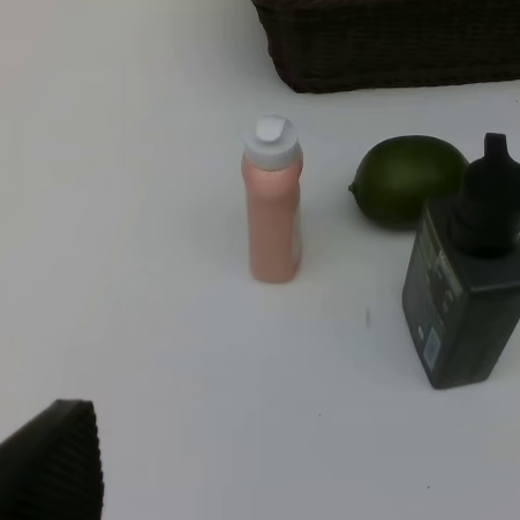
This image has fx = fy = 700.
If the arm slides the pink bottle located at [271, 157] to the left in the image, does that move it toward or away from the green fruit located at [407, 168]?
Away from.
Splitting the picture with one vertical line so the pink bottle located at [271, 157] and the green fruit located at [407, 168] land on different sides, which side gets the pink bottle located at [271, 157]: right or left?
Left.
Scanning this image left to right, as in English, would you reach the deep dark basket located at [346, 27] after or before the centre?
After.
